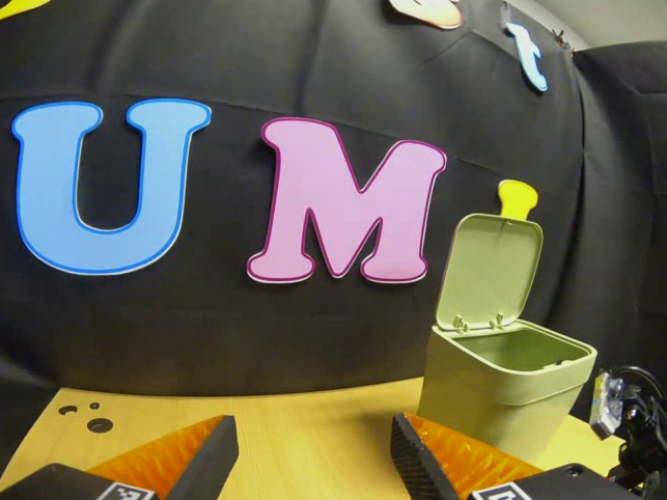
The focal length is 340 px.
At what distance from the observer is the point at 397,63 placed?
54.2 cm

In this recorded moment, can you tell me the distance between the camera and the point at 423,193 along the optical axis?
603mm

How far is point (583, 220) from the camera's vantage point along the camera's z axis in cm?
83.2

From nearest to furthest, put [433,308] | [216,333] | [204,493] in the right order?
[204,493]
[216,333]
[433,308]

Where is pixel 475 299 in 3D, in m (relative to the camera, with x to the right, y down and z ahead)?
(0.217, 0.082, 0.467)

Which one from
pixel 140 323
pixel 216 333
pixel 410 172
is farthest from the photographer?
pixel 410 172

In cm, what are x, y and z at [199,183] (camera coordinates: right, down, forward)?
(-19.3, -11.3, 44.7)

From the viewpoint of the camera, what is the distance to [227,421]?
124 millimetres

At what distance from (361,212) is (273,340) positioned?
0.299 m

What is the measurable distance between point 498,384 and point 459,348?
0.275 ft

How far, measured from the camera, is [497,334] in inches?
18.48

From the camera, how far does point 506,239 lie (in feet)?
1.492

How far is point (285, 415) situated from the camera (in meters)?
0.559

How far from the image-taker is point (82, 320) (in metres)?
0.413

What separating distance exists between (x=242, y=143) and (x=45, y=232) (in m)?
0.339

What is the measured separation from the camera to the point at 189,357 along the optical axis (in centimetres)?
50.9

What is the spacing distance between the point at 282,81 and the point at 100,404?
2.411 ft

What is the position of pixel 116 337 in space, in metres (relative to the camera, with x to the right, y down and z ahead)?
(-0.358, 0.160, 0.446)

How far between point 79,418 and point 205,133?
0.599 meters

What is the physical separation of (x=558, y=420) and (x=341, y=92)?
2.170 feet

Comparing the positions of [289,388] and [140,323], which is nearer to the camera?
[140,323]

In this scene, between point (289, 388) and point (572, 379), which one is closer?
point (572, 379)

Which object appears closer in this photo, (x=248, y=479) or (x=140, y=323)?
(x=248, y=479)
